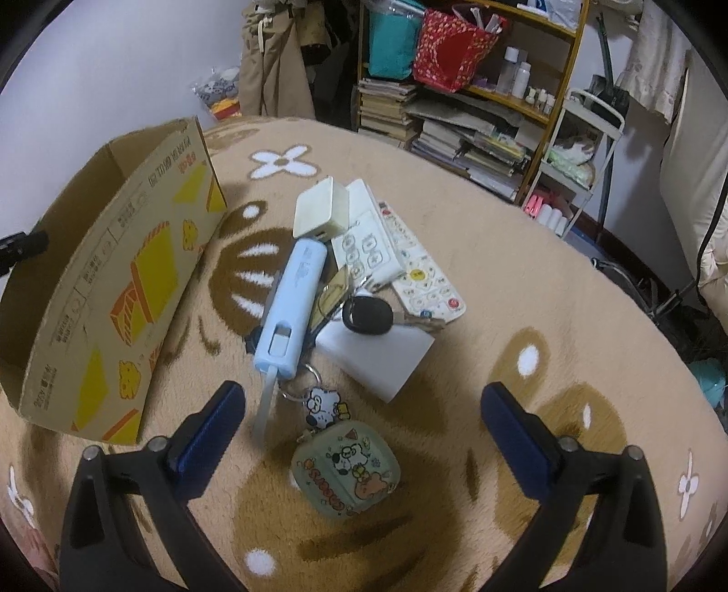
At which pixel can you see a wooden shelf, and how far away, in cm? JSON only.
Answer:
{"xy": [477, 91], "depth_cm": 62.7}

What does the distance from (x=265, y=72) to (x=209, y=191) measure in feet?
3.10

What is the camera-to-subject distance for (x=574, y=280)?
24.6 centimetres

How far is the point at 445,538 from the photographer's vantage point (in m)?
0.13

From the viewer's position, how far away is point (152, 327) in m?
0.17

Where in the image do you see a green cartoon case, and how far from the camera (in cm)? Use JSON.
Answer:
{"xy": [346, 469], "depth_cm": 13.3}

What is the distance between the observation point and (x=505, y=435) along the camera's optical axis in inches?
3.19

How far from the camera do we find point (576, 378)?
184 millimetres

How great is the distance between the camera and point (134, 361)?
5.75 inches

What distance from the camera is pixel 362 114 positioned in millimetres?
896

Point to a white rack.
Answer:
[587,136]

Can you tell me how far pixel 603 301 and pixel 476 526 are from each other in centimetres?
27.2

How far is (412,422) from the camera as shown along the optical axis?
17.3cm

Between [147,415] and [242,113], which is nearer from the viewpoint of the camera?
[147,415]

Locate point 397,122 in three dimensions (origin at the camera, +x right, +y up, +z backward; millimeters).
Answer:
(130, 650, -854)

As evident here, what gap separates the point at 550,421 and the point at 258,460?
8.38 inches

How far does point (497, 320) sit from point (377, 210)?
0.444 ft

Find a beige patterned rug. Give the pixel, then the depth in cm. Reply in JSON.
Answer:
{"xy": [523, 282], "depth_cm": 23.8}

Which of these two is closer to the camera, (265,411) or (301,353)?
(265,411)

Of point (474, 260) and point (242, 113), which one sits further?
point (242, 113)

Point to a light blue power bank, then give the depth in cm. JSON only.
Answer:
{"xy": [293, 309], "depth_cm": 18.1}

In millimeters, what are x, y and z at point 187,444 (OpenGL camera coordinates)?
(-52, -42, -64)
